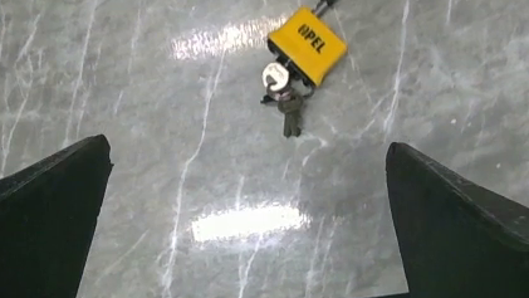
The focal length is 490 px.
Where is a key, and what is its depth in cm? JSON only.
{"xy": [290, 106], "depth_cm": 35.1}
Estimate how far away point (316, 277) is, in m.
0.365
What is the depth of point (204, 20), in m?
0.369
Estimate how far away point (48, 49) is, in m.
0.382
